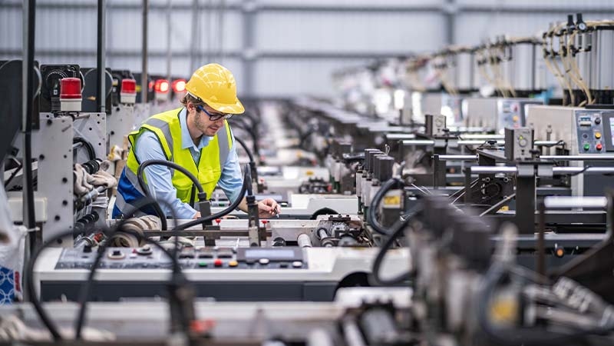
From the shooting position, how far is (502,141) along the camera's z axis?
6.24 m

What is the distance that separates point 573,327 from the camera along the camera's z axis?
2.58 meters

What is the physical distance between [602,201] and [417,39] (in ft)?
68.7

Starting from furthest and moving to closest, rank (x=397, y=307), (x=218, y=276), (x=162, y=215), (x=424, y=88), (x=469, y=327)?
(x=424, y=88), (x=162, y=215), (x=218, y=276), (x=397, y=307), (x=469, y=327)

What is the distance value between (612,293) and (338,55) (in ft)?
70.1

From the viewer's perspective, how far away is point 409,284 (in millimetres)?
3613

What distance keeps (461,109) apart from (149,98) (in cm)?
320

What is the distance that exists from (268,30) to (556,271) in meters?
21.1

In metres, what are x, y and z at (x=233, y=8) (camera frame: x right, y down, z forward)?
(-1.75, -3.92, 23.58)

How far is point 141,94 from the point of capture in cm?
791

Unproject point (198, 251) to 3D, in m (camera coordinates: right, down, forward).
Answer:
(-0.43, 0.31, 3.87)

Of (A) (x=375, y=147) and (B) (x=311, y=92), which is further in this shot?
(B) (x=311, y=92)

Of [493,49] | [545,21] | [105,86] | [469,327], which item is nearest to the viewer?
[469,327]

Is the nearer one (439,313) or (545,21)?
(439,313)

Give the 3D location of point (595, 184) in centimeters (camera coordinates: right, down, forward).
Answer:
(180, 7, 614)

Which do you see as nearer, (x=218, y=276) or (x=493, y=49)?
(x=218, y=276)

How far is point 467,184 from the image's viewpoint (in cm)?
427

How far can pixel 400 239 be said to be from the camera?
4.23 metres

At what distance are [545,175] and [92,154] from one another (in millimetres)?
2262

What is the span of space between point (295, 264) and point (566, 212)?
1.53 meters

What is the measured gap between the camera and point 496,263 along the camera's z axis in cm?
224

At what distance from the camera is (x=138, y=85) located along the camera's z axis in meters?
8.26

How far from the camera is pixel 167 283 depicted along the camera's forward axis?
8.14ft
